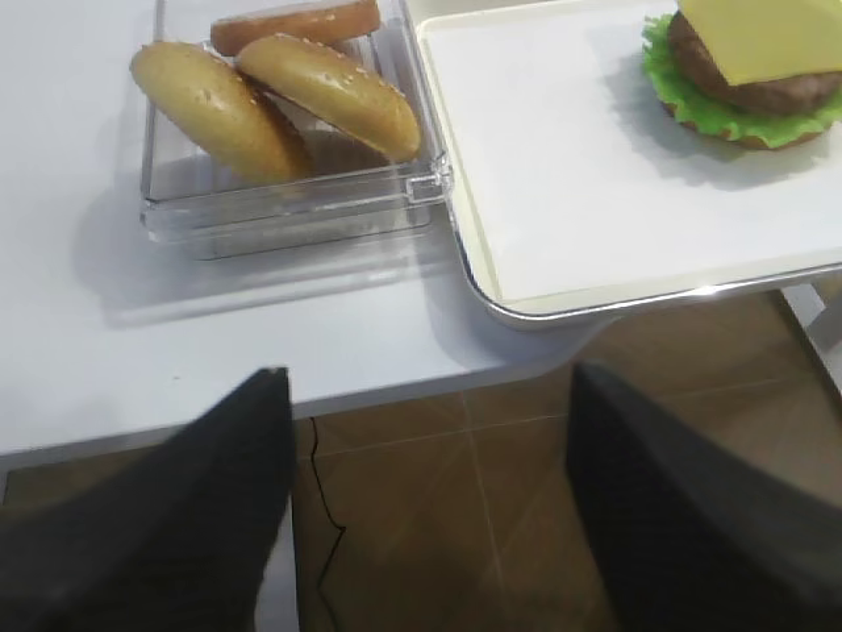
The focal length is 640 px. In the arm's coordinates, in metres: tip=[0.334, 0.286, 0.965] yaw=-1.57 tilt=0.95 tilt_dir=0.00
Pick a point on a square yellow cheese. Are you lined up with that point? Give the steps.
Square yellow cheese: pixel (758, 40)
Where the gripper would land if lowered vertically: (420, 570)
Offset right in the picture ≈ 0.155 m
Offset up in the picture ≈ 0.214 m
Picture right, in the arm's axes = (cos(yaw), sin(yaw)) = (cos(-1.57), sin(-1.57)) = (0.001, -1.000)
Picture up, in the arm's axes = (-sin(yaw), cos(yaw)) = (1.000, 0.001)
Move = offset right * picture right + offset up * picture up = 0.155 * (0.001, -1.000) + 0.214 * (1.000, 0.001) = (0.214, -0.155) m
Goal = tip + move = (0.334, 0.286) + (0.214, -0.155) = (0.548, 0.131) m
Distance to move = sqrt(0.214^2 + (-0.155)^2) = 0.264 m
Lined up (within 0.02 m)? 0.264 >= 0.02, so no
